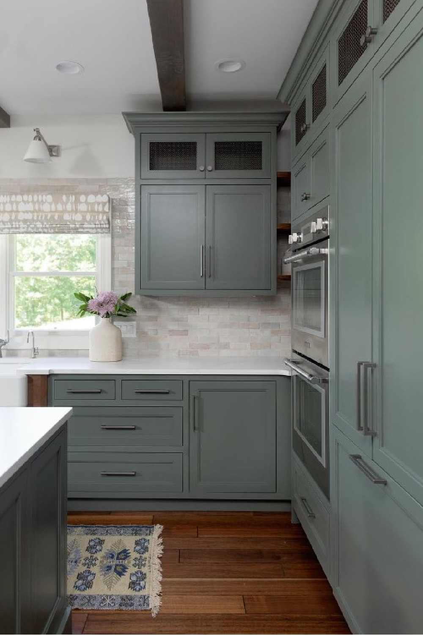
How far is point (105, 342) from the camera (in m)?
3.40
